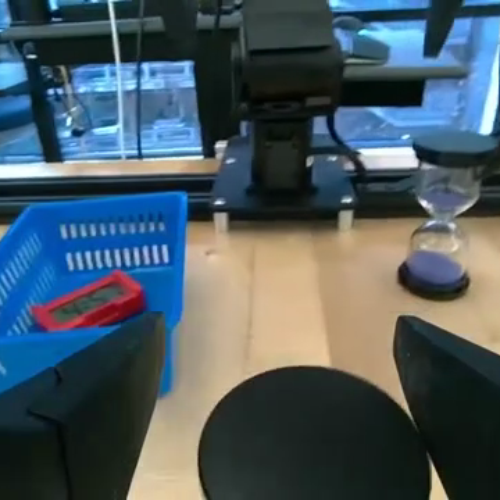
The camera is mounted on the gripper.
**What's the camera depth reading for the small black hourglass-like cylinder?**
10 cm

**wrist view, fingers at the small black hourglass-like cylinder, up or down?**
down

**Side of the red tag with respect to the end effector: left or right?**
left

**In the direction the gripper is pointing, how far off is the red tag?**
16 cm

